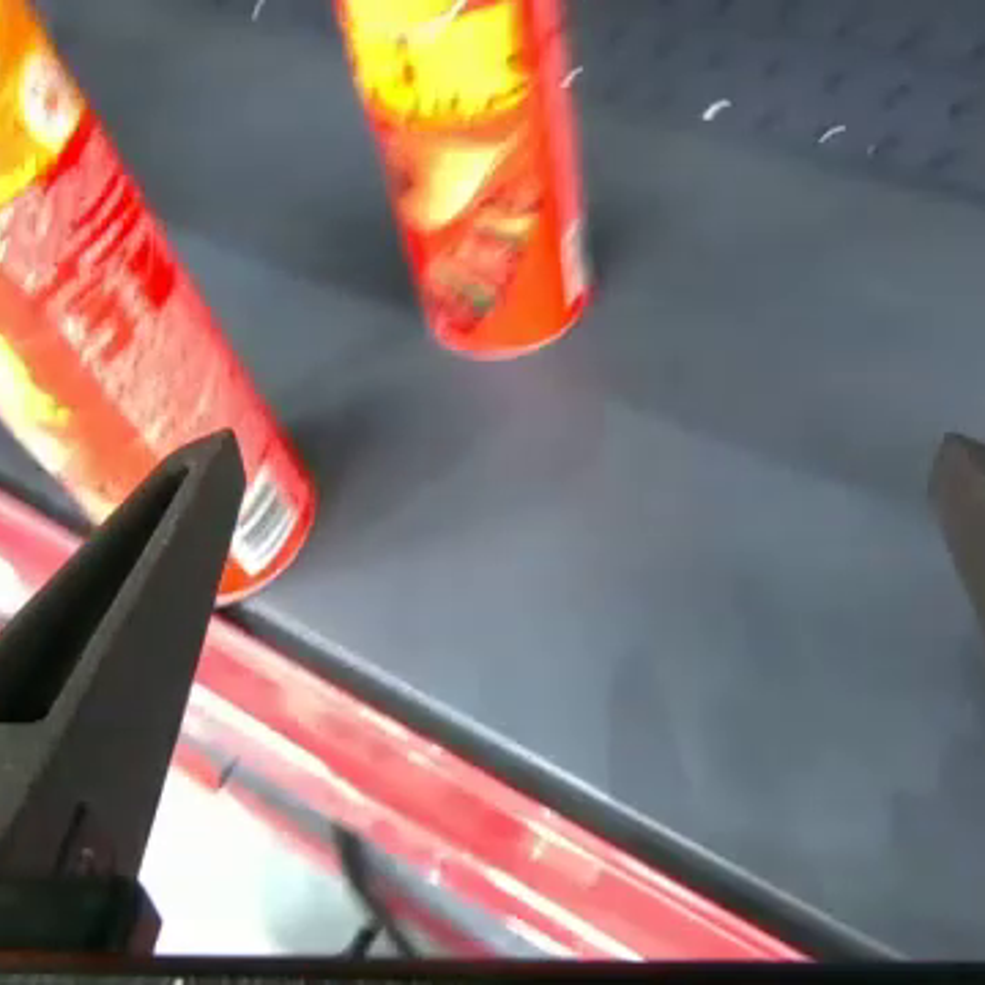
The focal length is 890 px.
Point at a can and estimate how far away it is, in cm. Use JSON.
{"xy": [458, 58], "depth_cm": 24.5}
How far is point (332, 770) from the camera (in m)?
0.276
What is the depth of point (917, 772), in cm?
25.6
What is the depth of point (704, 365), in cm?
34.0
